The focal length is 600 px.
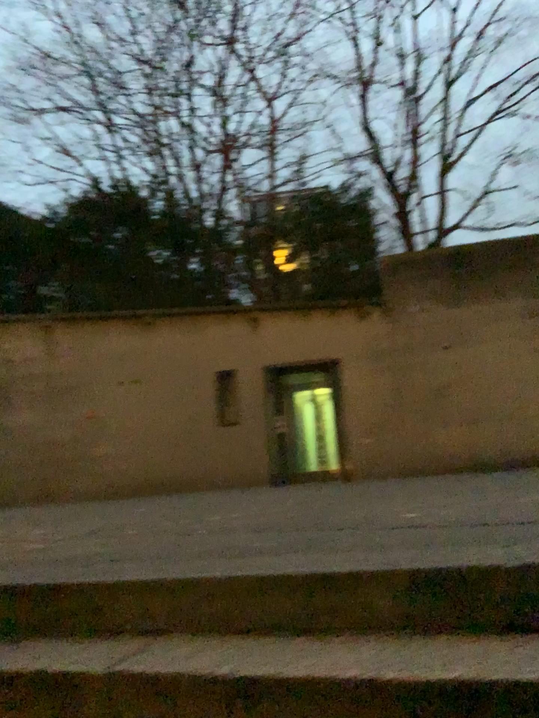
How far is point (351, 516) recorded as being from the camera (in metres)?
4.00

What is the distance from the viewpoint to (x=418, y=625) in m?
1.55

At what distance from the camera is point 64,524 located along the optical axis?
4.41m

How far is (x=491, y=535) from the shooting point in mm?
1756

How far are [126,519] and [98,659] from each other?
3.05 metres

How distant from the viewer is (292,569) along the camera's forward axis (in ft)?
5.77

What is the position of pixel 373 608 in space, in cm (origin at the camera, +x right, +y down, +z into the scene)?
(28, 68, 160)

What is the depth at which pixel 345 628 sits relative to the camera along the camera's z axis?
63.4 inches

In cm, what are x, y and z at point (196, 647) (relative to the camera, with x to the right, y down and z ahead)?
(-18, 77, 155)

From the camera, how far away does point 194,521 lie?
4.09m

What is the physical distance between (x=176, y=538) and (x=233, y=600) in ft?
6.00

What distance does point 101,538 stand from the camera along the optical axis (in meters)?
3.93

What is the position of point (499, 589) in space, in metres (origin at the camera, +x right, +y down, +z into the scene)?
(0.60, 0.62, 1.55)

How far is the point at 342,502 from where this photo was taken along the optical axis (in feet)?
14.2

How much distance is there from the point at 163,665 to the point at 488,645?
0.79 meters
